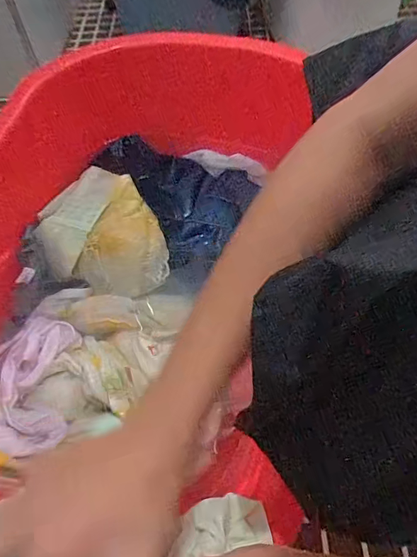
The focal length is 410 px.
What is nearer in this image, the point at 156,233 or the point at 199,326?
the point at 199,326

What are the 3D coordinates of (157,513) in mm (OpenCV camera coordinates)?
(-27, 123, 211)

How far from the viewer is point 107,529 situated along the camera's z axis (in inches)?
8.00

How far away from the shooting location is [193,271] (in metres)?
0.540

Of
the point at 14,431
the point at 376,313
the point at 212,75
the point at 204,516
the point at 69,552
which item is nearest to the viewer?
the point at 69,552

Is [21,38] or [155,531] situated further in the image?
[21,38]

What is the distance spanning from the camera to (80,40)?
1.143 m

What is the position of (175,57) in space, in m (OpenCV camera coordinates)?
(-0.050, -0.335, 0.634)

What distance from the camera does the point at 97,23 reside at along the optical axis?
1.160 m

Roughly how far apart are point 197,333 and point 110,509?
10.1 cm

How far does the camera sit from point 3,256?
54.6 centimetres

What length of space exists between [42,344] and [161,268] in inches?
6.77

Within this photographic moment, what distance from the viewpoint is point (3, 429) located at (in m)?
0.416

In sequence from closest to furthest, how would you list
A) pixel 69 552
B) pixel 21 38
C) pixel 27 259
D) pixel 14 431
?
pixel 69 552
pixel 14 431
pixel 27 259
pixel 21 38

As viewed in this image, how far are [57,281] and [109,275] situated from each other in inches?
2.84

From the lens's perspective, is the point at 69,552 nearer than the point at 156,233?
Yes

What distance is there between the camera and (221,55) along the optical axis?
0.641 metres

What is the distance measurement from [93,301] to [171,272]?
106 millimetres

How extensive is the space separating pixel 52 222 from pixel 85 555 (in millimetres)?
466

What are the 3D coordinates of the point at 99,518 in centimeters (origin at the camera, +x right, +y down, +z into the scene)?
(-5.5, 12.2, 20.5)

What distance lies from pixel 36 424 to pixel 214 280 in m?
0.302

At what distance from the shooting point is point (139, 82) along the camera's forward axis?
2.273ft

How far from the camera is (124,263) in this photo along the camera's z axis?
1.745ft
